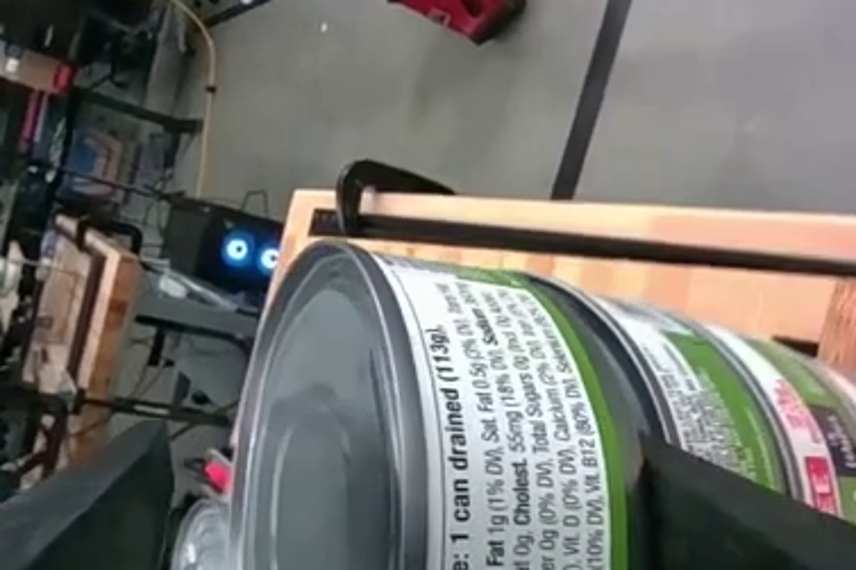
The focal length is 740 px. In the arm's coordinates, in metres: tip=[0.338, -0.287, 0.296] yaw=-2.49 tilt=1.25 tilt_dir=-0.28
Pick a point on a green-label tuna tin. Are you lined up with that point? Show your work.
Green-label tuna tin: at (432, 534)
Spot straight below the gripper: (398, 462)
Error right in the picture ≈ 0.021 m
Error up in the picture ≈ -0.017 m
Picture right, in the arm's axes = (cos(yaw), sin(yaw)) = (cos(-2.49), sin(-2.49)) = (-0.795, -0.606)
Picture up, in the arm's axes = (-sin(yaw), cos(yaw)) = (0.606, -0.795)
Move = error right × picture right + error up × picture up = 0.021 × (-0.795, -0.606) + (-0.017) × (0.606, -0.795) = (-0.027, 0.001) m
New position = tip + move = (0.338, -0.287) + (-0.027, 0.001) = (0.311, -0.286) m
Distance to move = √((-0.027)² + 0.001²) = 0.027 m
Lined up (within 0.02 m)? 0.027 ≥ 0.02, so no
